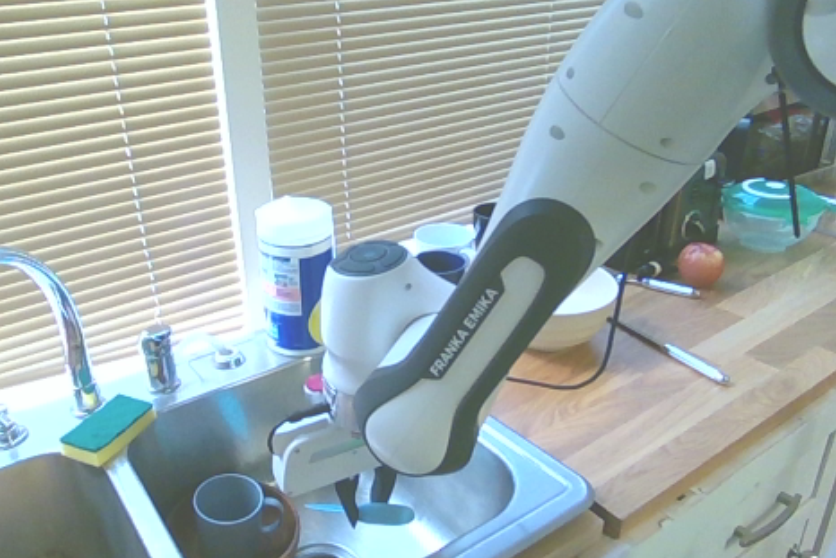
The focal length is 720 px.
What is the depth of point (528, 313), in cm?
46.3
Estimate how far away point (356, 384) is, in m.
0.653
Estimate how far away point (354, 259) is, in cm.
62.4
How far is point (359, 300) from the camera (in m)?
0.607
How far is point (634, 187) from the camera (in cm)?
43.9
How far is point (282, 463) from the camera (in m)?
0.686
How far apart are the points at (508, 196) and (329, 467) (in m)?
0.365
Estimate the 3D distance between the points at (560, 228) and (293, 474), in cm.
38.4
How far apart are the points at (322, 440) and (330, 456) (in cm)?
2.8
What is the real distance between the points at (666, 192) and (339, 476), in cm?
42.8
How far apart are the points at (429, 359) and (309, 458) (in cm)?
24.6
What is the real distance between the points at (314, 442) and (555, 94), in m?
0.394
